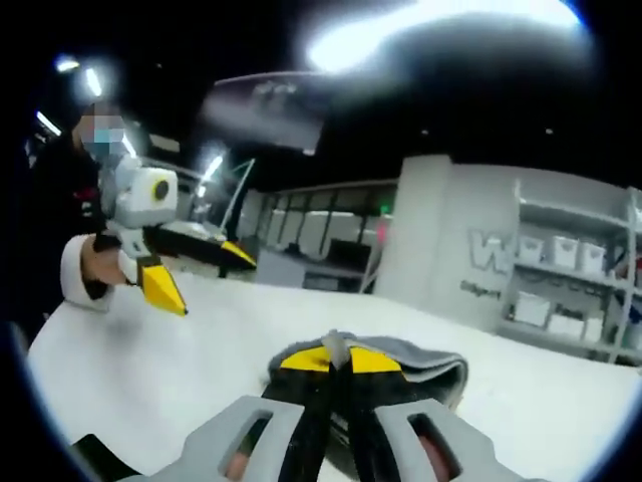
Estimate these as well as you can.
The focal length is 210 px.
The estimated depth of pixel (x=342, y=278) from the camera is 9 feet.
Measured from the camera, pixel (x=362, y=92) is 7 feet away.
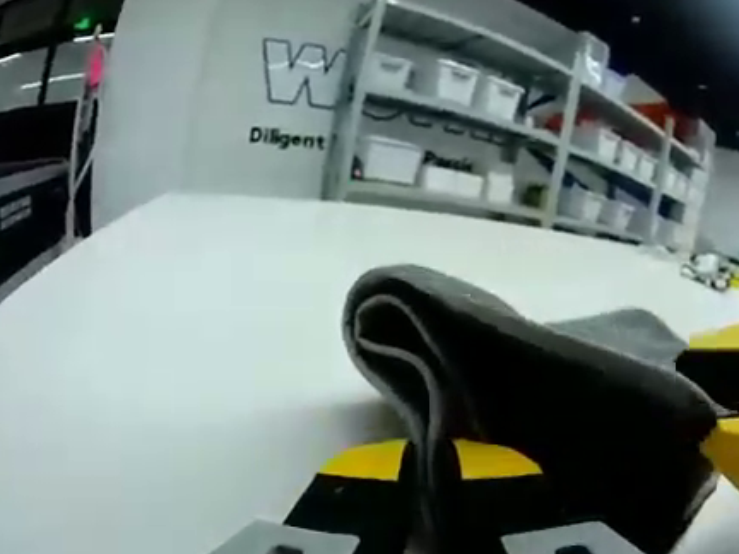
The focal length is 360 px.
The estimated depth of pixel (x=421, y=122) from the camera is 8 feet.
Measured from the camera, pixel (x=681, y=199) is 10 feet away.
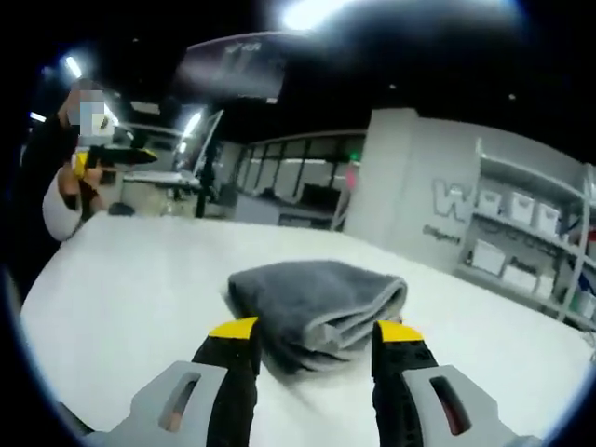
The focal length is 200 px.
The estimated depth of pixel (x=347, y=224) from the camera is 9 feet.
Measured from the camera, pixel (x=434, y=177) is 7 feet away.
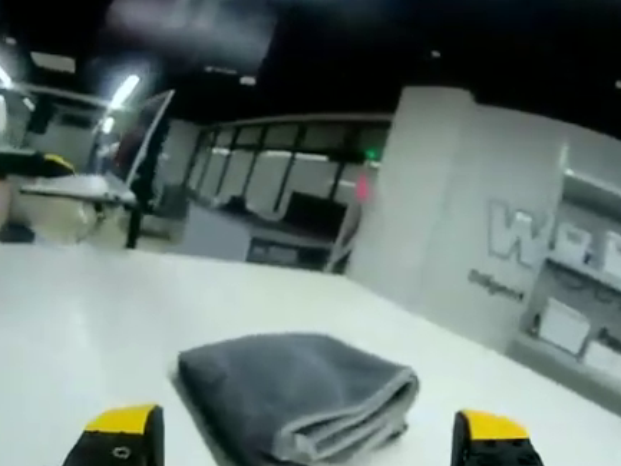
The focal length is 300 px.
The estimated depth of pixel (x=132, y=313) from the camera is 1 foot.
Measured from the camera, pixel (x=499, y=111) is 8 feet away.
